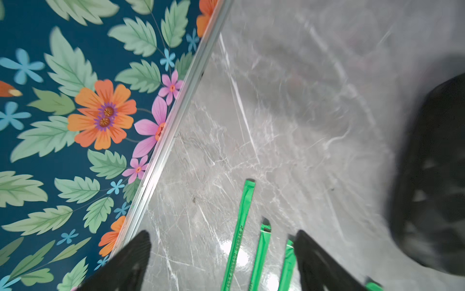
**Question:** How far sideways must you move the gripper to be aligned with the green straw at 249,186 (cm)?
**Answer:** right 3.4

**Question:** fingertips to the green straw at 249,186, forward component along the approach axis only (cm)? Just the number.
**Answer:** 11.5

